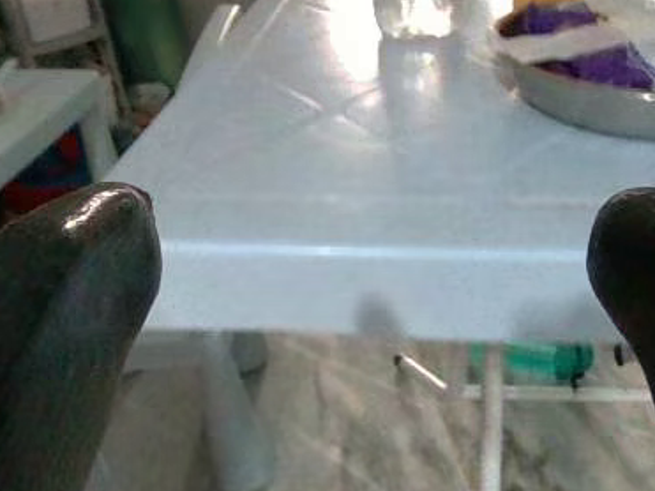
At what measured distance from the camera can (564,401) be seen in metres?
1.124

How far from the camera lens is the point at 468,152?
12.79 inches

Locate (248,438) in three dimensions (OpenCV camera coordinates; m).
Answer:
(-0.109, 0.265, 1.027)

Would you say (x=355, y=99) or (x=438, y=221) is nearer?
(x=438, y=221)

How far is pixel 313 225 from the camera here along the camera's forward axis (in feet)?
0.905

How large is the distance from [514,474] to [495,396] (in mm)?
308

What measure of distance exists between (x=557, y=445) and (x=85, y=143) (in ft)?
3.145

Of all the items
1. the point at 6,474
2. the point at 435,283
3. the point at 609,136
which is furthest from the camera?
the point at 609,136

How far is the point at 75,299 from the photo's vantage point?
0.244 ft

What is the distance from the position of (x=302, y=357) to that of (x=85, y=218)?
119.3 centimetres

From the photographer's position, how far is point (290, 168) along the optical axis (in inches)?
12.75

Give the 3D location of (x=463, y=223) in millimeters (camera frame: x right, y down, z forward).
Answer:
(51, -9, 269)

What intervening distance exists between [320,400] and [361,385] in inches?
2.80

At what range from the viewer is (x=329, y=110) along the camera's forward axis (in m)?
0.379

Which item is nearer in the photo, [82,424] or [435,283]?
[82,424]

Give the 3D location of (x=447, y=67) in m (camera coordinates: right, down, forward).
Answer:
(0.072, -0.106, 0.421)

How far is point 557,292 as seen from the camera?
25.3cm

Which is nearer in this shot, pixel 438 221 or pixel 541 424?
pixel 438 221

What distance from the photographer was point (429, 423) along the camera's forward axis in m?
1.139

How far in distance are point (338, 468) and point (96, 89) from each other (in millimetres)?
761

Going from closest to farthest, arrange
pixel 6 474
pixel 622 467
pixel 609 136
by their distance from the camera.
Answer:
1. pixel 6 474
2. pixel 609 136
3. pixel 622 467

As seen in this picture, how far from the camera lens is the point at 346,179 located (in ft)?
1.020
